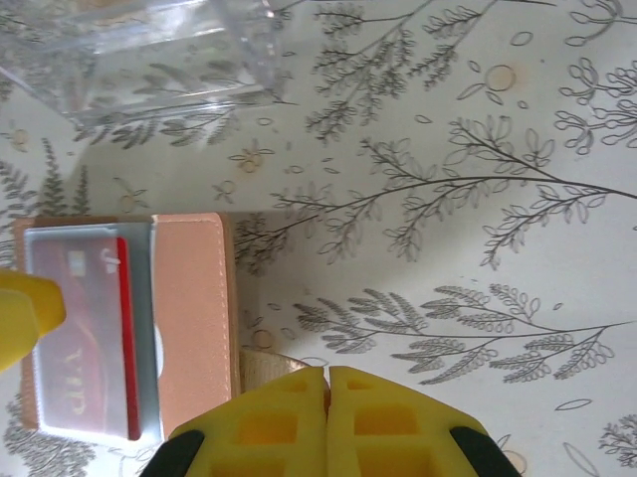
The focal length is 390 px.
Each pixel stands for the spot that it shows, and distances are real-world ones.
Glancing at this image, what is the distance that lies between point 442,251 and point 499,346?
38mm

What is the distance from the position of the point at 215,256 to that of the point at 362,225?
0.06 meters

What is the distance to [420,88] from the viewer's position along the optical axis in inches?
5.42

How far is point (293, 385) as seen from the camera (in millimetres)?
81

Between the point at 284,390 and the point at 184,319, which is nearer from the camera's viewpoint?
the point at 284,390

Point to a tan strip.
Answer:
[271, 367]

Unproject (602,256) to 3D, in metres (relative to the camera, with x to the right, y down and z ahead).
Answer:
(0.091, 0.006, 0.124)

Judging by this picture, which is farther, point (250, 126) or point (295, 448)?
point (250, 126)

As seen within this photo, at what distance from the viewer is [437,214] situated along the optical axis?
138 mm

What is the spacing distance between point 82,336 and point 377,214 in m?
0.13

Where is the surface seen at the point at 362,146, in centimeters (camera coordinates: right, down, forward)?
(1.5, -3.4, 14.4)

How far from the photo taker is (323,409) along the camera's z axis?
69 mm

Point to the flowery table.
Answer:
(478, 299)

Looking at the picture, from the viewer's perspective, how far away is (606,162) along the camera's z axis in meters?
0.12

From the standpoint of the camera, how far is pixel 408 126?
139mm

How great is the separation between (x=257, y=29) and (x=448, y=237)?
109 millimetres

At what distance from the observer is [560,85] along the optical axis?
125mm

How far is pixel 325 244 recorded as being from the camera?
15.0 centimetres
